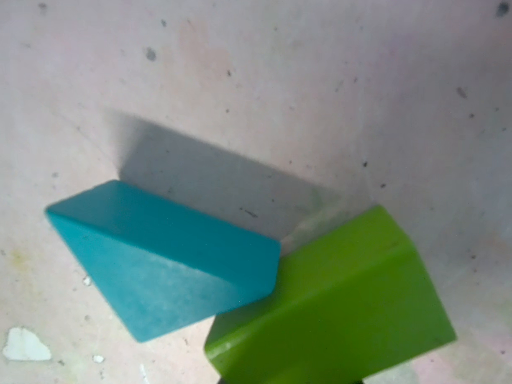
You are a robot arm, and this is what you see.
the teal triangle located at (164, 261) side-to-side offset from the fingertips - Left: 2.9 centimeters
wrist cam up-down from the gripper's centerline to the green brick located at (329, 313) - Up: 3.6 centimeters
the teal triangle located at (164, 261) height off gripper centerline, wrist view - Up: 4.7 centimeters
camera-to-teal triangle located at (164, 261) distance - 6.9 centimeters
